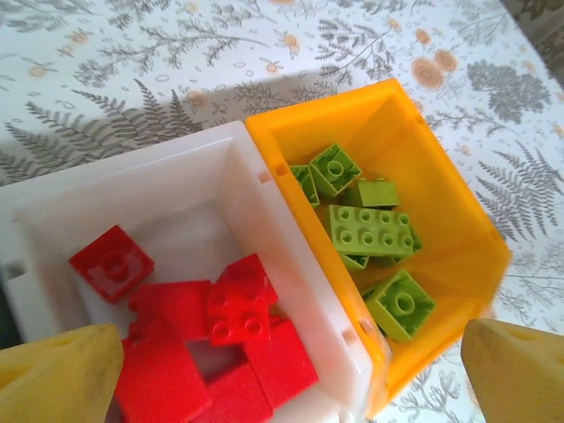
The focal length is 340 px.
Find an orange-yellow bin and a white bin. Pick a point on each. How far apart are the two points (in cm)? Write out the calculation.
Orange-yellow bin: pixel (441, 221), depth ≈ 23.7 cm
White bin: pixel (265, 212), depth ≈ 17.6 cm
Difference across the image ≈ 11.8 cm
Depth difference = 23.7 - 17.6 = 6.1 cm
Straight-line distance = sqrt(difference across the image^2 + depth difference^2) = sqrt(11.8^2 + 6.1^2) = 13.3 cm
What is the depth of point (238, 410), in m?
0.177
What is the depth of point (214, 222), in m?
0.238
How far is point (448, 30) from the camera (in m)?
0.413
